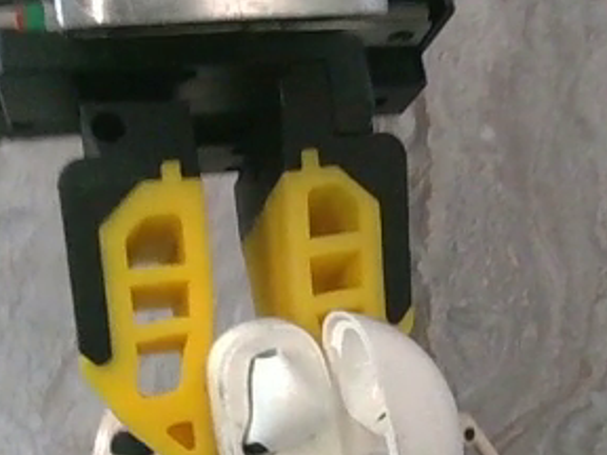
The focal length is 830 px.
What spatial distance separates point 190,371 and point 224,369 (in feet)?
0.048

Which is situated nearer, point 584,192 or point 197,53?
point 197,53

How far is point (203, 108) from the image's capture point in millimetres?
175

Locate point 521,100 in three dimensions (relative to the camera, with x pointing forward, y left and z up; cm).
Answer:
(50.5, -13.6, 7.9)

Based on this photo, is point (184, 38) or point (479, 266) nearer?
point (184, 38)

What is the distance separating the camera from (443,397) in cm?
14.3

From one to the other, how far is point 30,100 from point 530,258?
342 millimetres

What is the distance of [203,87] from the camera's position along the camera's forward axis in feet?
0.537

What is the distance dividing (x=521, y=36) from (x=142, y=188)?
43.5cm

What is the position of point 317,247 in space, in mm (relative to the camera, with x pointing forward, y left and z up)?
(160, -3, -4)

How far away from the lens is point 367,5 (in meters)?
0.102

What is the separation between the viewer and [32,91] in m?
0.155

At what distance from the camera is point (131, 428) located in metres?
0.155

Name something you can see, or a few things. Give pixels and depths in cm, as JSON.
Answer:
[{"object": "open lid", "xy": [401, 424], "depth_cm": 13.8}]

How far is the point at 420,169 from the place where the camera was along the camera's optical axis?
46.6 centimetres

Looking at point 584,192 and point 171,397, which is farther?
point 584,192

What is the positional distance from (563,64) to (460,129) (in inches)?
3.92

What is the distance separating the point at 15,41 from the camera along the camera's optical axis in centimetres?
14.8
